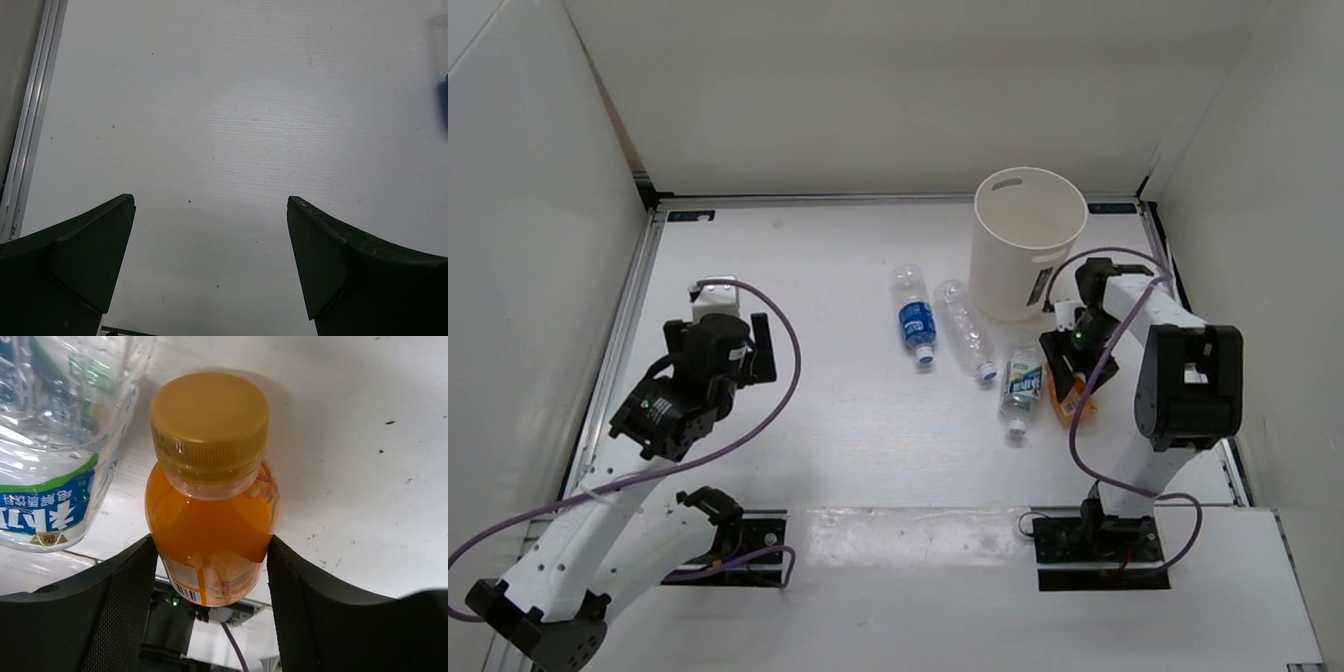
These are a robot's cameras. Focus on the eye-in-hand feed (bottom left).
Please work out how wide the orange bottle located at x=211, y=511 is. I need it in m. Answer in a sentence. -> The physical width of the orange bottle located at x=211, y=511 comes out to 0.059 m.
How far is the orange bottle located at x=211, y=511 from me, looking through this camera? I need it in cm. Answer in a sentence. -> Seen from the camera, the orange bottle located at x=211, y=511 lies at a depth of 10.6 cm.
